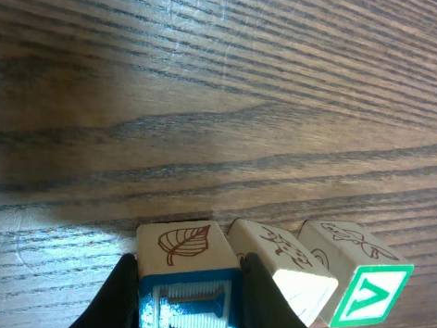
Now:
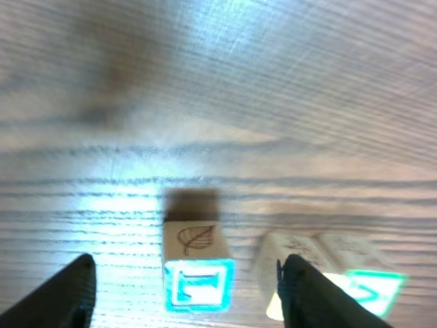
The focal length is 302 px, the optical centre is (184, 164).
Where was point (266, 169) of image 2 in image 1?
[243, 145]
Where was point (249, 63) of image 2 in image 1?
out of view
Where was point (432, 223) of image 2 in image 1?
[426, 195]
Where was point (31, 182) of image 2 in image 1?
out of view
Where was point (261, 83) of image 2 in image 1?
[231, 22]
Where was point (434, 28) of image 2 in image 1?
out of view
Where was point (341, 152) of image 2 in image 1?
[333, 117]
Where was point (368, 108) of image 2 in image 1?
[364, 57]
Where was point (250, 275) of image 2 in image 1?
hidden
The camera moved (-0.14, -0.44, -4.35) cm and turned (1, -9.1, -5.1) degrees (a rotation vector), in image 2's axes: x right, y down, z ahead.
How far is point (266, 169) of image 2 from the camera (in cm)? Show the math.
Match in image 1: (243, 145)
Lens distortion: small
Corrected for the turn = (243, 145) rotated by (-1, 9.1, 5.1) degrees = (296, 157)
Shift in x = 296 − 266 = 30 px
Pixels from centre = 296 − 184 = 112 px
Depth = (focal length × move right − pixels from centre × move ahead) ÷ shift = (302 × (-0.14) − 112 × (-4.35)) ÷ 30 = (-42.28 − (-487.2)) ÷ 30 = 444.92 ÷ 30 = 14.8 cm
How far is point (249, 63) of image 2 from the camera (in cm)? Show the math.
Match in image 1: out of view, so can't triangulate
Depth ≈ 12.9 cm
